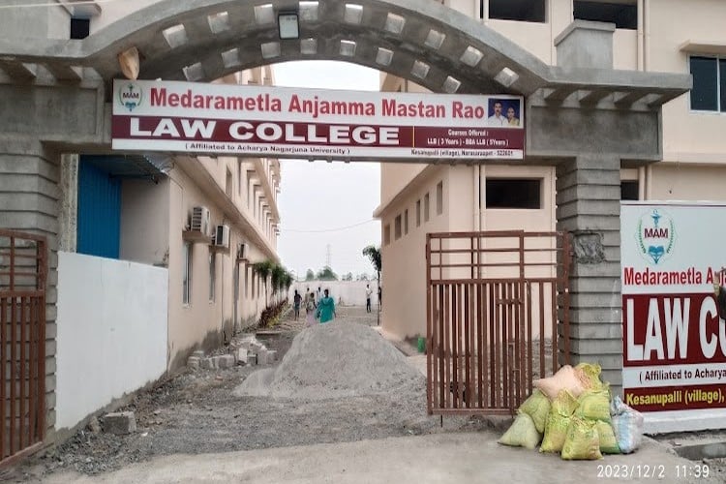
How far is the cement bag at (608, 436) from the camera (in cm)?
653.1
